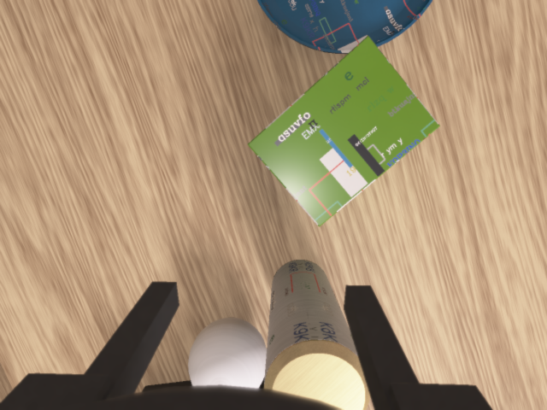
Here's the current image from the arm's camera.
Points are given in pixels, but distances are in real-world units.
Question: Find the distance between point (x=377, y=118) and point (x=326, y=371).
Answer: approx. 14.4 cm

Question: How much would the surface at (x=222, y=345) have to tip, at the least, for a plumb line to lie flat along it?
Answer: approx. 39°

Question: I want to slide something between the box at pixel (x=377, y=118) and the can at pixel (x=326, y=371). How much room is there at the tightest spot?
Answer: approx. 4.5 cm

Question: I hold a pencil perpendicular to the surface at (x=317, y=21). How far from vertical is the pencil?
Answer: approx. 0°

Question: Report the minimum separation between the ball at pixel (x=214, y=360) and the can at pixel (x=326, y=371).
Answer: approx. 2.2 cm

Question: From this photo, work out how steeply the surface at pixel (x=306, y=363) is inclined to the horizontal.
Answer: approx. 0°

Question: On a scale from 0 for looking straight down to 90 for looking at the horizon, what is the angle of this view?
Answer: approx. 7°

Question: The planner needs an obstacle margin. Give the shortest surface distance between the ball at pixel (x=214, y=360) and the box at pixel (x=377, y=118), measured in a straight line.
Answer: approx. 10.9 cm

